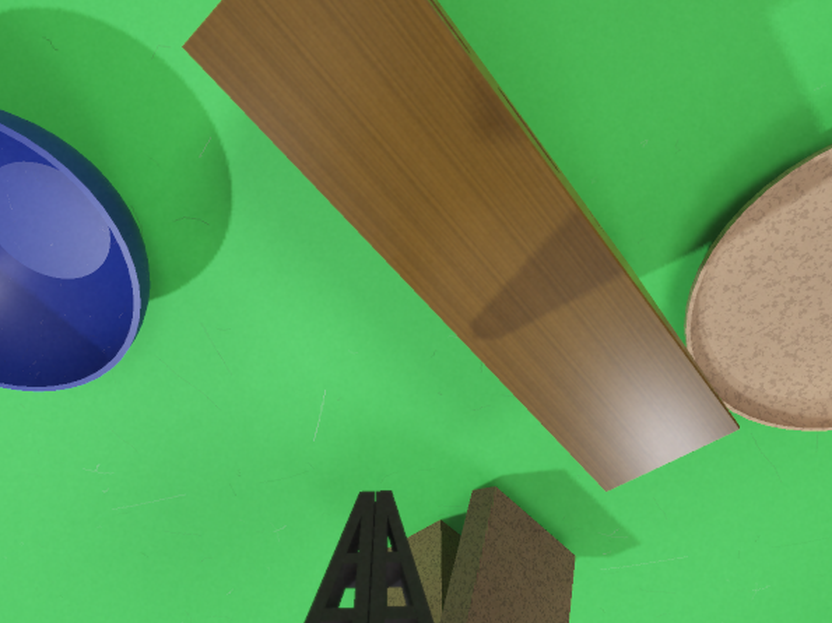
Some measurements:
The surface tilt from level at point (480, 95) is 0°.
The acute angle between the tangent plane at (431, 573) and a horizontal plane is 90°.
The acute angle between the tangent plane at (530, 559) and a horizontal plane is 69°.
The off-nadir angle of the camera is 31°.
